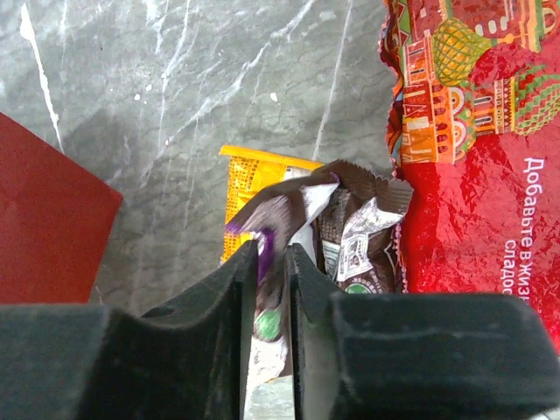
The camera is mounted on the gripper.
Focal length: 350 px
If a tape measure were stretched from the yellow-orange packet at (254,173) to the big red packet at (472,192), which way would it unroll in the image, left or right? right
Suppose the big red packet at (472,192) stays put and the gripper edges right from the camera's view. Does the gap between them shrink? yes
